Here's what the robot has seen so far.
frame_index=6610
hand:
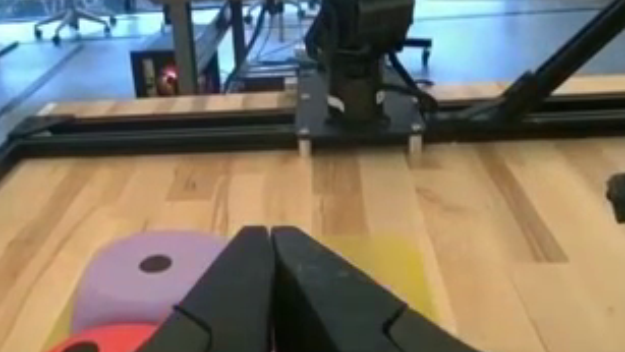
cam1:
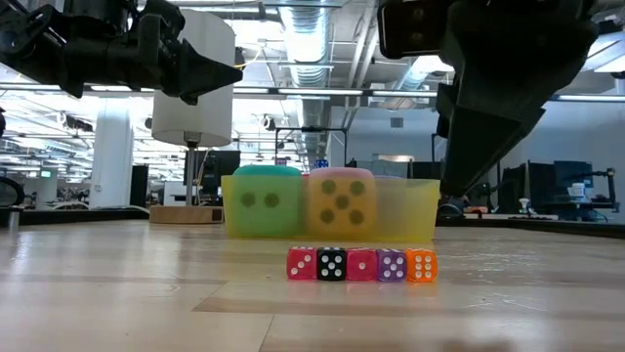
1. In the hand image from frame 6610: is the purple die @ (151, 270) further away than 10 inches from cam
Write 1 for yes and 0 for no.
1
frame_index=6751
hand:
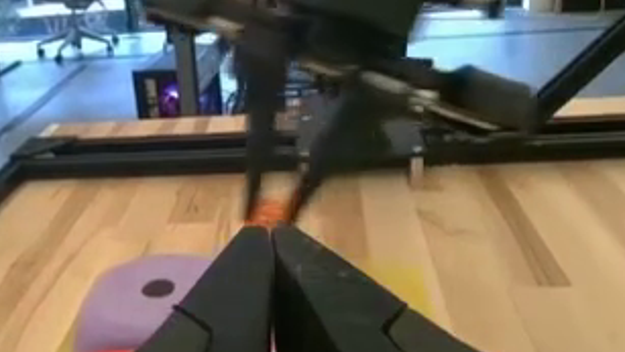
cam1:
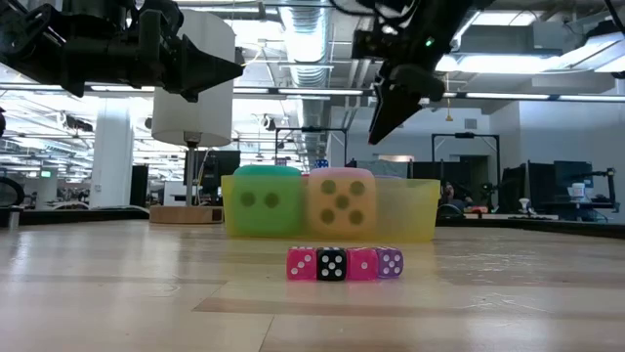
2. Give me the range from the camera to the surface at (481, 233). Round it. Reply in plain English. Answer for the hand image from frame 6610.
21 inches.
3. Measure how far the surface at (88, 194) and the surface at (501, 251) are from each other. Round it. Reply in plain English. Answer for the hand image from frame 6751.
About 15 inches.
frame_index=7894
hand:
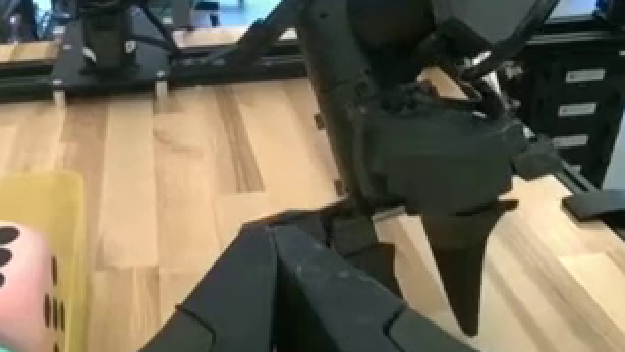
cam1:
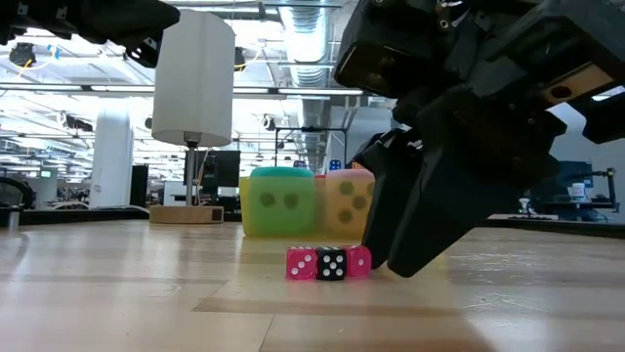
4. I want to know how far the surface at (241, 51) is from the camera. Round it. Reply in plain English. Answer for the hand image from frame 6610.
The camera is 113 inches from the surface at (241, 51).
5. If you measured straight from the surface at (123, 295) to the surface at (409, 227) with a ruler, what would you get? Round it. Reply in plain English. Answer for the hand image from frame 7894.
About 8 inches apart.
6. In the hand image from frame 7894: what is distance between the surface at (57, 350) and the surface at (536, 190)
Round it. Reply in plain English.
Best guess: 15 inches.
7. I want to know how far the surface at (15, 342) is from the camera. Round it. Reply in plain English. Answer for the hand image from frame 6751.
17 inches from the camera.
